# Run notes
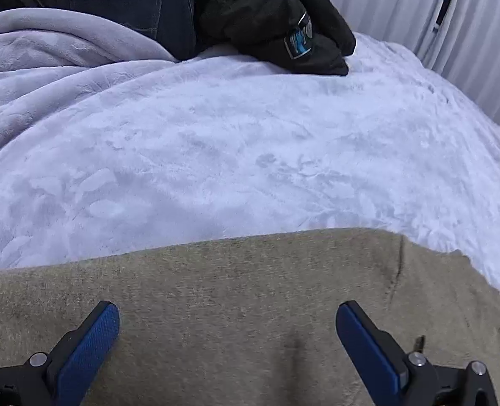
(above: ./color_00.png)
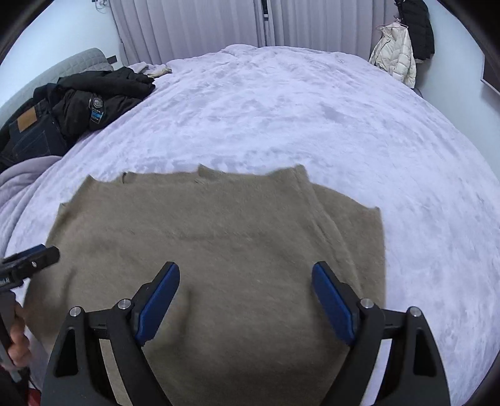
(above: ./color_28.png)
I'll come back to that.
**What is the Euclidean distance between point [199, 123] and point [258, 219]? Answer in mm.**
237 mm

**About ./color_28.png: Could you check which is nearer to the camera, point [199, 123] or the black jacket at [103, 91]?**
Point [199, 123]

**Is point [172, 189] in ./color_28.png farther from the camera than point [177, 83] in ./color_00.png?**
Nope

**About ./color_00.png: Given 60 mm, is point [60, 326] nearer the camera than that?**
Nope

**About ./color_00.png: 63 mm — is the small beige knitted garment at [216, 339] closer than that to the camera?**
Nope

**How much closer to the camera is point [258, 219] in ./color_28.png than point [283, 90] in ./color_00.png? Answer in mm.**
183 mm

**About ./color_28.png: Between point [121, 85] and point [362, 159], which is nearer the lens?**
Point [362, 159]

